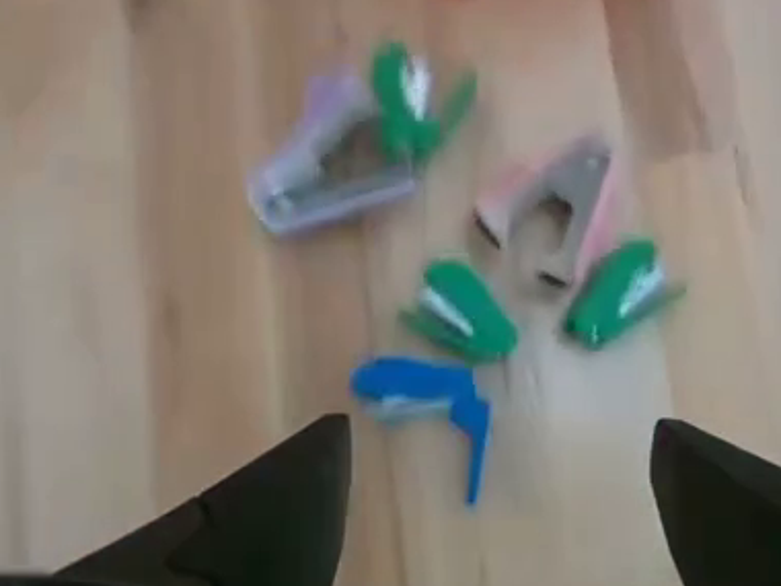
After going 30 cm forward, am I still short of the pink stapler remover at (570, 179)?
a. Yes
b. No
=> b
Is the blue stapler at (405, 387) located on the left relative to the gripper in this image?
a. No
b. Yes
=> b
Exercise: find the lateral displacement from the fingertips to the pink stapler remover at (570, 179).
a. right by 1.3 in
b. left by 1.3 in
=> a
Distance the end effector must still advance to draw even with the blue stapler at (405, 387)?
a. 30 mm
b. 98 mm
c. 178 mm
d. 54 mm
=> b
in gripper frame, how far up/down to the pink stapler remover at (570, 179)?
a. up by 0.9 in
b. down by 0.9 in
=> a
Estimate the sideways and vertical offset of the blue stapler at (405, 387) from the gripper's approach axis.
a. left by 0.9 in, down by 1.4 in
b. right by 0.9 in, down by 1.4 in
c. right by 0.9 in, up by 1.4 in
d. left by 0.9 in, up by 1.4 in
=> a
